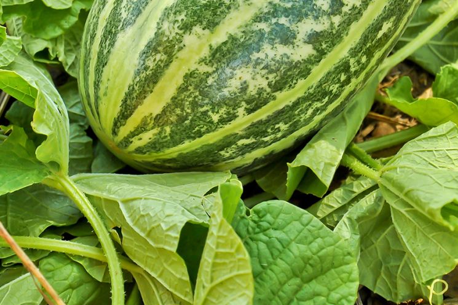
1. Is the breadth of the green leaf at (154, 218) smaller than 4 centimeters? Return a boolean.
false
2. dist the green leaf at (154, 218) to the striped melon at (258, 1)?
approx. 12.6 centimeters
